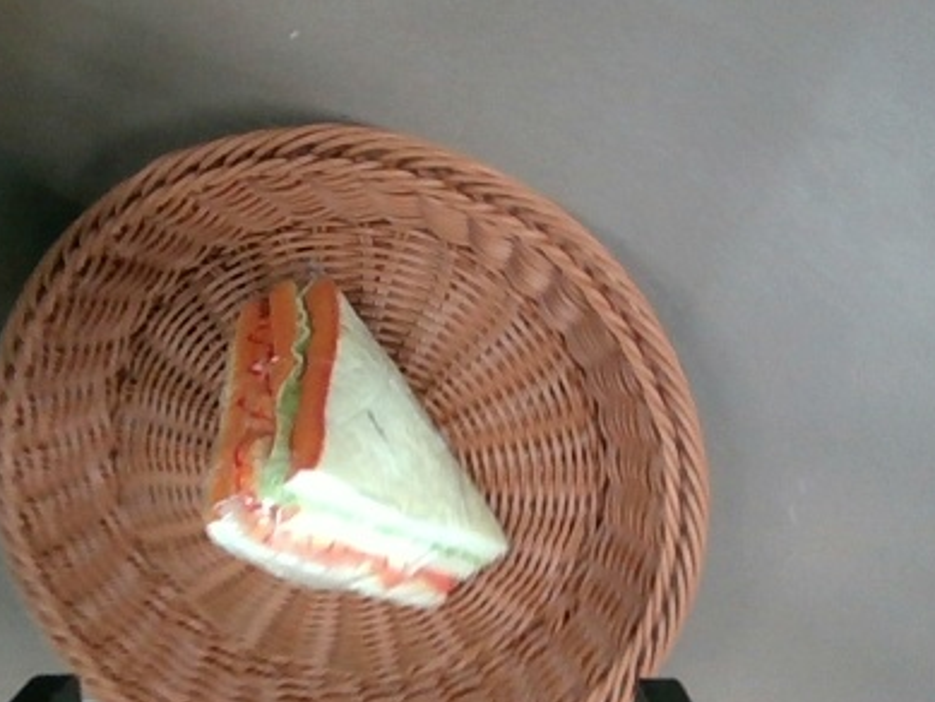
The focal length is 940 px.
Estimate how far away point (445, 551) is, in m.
0.36
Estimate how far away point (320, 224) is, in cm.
38.3
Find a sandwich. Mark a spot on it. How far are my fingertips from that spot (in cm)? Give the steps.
Where the fingertips would meet: pixel (365, 691), depth ≈ 16.3 cm
Sandwich: pixel (340, 489), depth ≈ 29.1 cm
Ahead = object depth - fingertip depth = 29.1 - 16.3 = 12.8 cm
Right of the fingertips ≈ -1.7 cm
Down from the fingertips ≈ -2.2 cm
Straight-line distance = sqrt(ahead^2 + right^2 + down^2) = sqrt(12.8^2 + (-1.7)^2 + (-2.2)^2) = 13.1 cm
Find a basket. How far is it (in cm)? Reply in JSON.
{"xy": [313, 698], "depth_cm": 43.8}
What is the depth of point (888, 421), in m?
0.39
